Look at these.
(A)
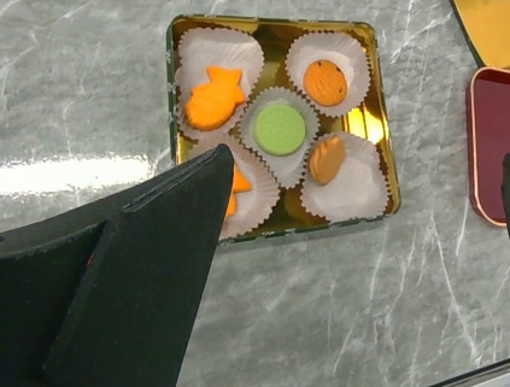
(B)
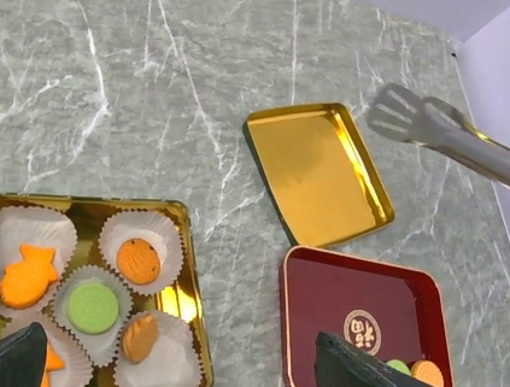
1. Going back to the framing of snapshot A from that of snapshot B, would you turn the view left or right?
left
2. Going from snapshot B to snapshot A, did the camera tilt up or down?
down
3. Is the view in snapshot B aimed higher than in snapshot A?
yes
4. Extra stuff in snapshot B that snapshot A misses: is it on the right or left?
right
